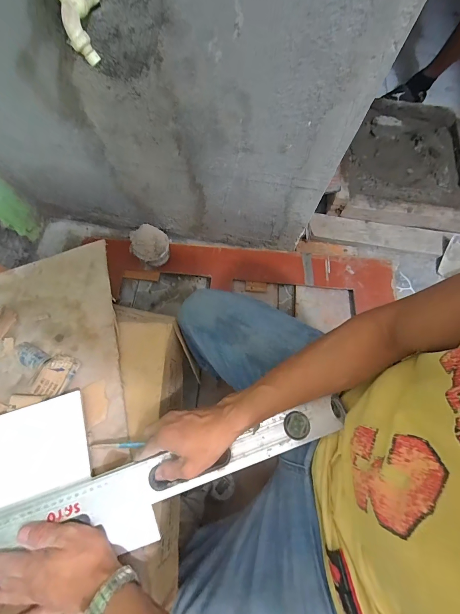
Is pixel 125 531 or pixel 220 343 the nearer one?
pixel 125 531

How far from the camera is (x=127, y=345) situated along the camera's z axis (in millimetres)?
497

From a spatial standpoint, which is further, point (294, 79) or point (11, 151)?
point (11, 151)

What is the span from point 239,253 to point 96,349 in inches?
17.78

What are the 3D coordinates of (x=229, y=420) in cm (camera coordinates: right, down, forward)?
(0.0, 14.0, 37.1)

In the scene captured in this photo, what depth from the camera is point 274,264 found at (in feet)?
2.589

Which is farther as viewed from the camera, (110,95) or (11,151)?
(11,151)

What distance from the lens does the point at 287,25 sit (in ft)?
1.001

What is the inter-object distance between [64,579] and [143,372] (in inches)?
9.67

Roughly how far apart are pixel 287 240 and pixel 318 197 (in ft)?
0.612

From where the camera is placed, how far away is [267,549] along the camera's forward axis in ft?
1.477

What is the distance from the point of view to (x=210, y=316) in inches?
20.88

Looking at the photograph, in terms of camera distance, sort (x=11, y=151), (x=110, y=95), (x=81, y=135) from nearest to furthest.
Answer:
(x=110, y=95) < (x=81, y=135) < (x=11, y=151)

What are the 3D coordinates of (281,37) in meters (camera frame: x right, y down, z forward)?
(0.064, -0.334, 0.317)

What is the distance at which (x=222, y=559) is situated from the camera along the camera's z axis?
489 millimetres

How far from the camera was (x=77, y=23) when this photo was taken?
29.8 cm

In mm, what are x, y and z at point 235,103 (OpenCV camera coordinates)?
(10, -318, 407)

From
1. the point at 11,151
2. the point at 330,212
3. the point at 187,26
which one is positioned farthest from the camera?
the point at 330,212

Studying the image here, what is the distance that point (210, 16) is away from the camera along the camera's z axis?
1.031ft

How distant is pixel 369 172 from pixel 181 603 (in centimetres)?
107.8

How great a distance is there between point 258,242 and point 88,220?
1.667ft

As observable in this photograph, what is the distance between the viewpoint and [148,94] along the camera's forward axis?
16.59 inches

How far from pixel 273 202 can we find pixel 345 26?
33.1 cm
